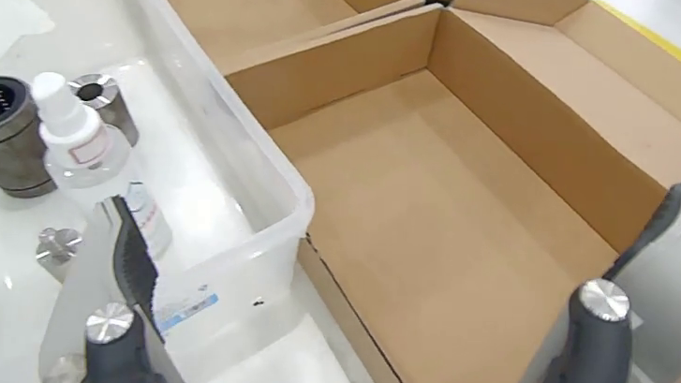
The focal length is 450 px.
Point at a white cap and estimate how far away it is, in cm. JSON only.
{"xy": [69, 125], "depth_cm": 20.8}
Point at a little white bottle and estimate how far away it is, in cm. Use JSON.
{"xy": [90, 164], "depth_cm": 22.2}
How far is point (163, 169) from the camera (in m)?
0.34
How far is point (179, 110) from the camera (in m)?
0.38
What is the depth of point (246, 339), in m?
0.28
